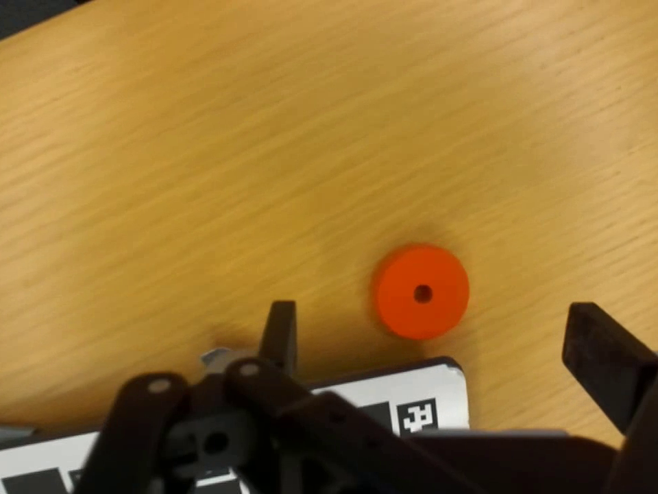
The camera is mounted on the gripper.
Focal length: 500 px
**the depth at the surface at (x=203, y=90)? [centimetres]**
17.8 cm

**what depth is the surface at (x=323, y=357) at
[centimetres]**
20.2 cm

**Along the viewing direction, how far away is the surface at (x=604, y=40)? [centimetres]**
18.5 cm

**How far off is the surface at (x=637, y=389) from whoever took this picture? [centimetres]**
12.2 cm

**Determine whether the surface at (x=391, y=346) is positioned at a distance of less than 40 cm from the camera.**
yes

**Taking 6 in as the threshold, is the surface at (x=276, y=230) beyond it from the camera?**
yes

